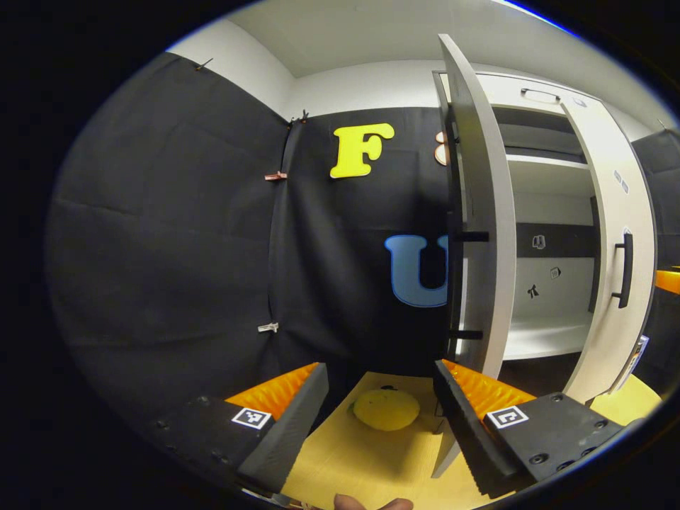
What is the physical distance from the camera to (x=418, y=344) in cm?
86.4

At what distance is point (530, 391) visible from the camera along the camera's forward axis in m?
0.336

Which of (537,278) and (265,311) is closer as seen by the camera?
(537,278)

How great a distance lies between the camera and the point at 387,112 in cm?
94.4

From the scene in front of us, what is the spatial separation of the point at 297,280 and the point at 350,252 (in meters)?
0.276

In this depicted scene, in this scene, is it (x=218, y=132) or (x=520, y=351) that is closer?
(x=520, y=351)

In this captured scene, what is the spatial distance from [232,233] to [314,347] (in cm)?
65.4

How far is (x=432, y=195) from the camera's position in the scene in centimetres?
86.5

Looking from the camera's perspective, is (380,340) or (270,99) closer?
(380,340)

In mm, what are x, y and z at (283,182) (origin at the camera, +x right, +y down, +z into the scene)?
(-273, -379, 989)

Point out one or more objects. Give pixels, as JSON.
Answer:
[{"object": "table", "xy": [359, 467]}]

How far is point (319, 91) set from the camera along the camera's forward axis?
110.3 cm

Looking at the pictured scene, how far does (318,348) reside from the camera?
37.80 inches

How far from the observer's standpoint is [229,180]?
2.435ft

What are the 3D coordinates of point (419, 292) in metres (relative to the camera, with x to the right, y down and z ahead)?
(0.324, 0.179, 0.876)

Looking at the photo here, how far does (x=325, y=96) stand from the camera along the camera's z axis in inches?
42.12

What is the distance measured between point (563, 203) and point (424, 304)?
69.9 cm

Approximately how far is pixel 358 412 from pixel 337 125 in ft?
4.523
